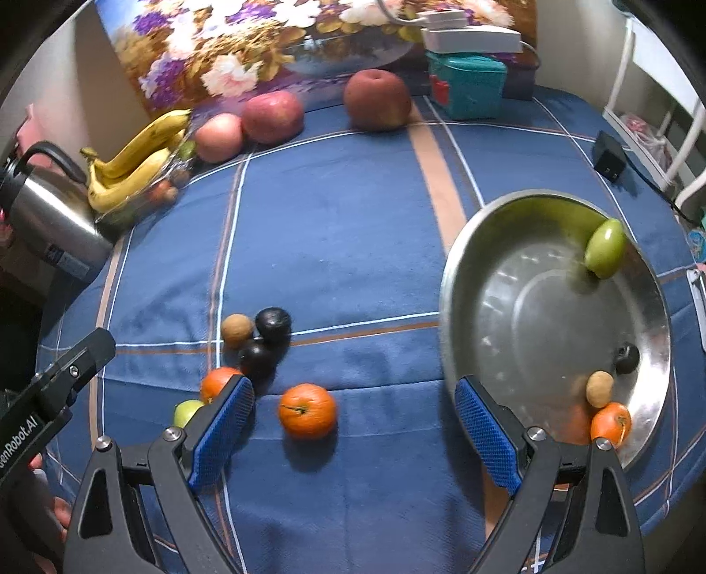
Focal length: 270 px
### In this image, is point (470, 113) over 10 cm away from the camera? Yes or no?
yes

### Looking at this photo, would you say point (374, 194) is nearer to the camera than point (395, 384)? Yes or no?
no

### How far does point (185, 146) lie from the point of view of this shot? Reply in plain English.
Estimated at 26.6 cm.

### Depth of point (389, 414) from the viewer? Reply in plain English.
The depth is 16.5 cm.

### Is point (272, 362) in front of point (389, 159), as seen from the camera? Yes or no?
yes

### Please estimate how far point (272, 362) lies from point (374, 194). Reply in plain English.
My estimate is 16.5 cm.

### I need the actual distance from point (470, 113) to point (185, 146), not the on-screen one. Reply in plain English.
That's roughly 36.7 cm.

